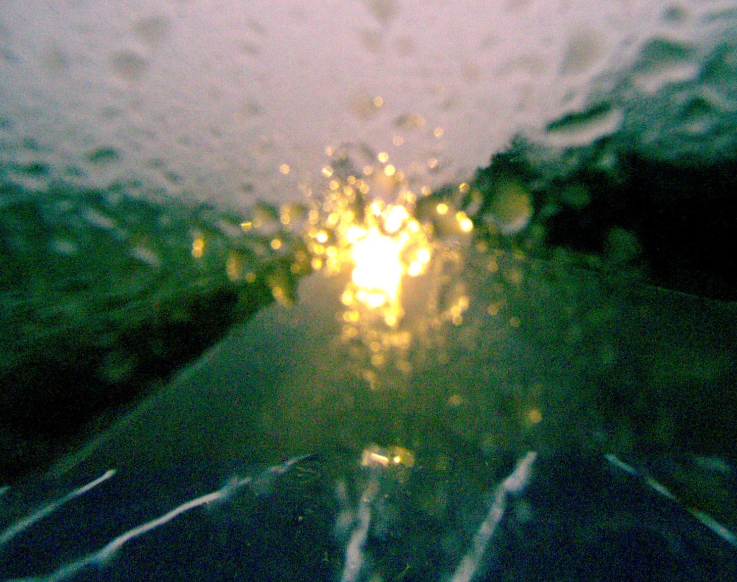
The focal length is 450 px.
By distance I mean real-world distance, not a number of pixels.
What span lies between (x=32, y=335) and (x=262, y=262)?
19814 mm

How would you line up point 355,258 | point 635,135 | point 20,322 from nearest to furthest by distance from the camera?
point 355,258
point 20,322
point 635,135

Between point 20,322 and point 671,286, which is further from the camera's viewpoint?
point 20,322

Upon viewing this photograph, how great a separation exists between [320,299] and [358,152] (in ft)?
191

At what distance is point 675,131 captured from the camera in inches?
629

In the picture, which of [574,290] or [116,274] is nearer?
[574,290]

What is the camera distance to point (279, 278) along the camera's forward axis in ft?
46.9

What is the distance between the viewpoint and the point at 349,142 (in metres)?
63.6

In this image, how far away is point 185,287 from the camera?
833 inches

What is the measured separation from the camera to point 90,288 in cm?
2217

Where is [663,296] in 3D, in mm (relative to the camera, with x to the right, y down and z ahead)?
(5902, 67, 8863)

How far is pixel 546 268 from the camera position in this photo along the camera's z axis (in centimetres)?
1406

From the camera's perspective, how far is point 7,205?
2610cm

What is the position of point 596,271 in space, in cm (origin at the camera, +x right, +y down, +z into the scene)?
(656, -60, 1268)

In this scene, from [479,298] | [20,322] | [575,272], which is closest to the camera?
[479,298]

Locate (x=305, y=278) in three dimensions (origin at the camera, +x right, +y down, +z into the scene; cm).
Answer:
(-187, -46, 1411)

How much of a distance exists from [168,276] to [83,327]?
12.1m

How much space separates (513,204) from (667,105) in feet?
59.3

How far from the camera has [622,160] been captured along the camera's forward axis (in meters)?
17.9

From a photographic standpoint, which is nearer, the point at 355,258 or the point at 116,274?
the point at 355,258

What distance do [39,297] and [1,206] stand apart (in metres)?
11.0

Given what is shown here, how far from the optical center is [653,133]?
53.1 ft

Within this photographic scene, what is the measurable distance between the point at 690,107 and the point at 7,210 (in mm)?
33834
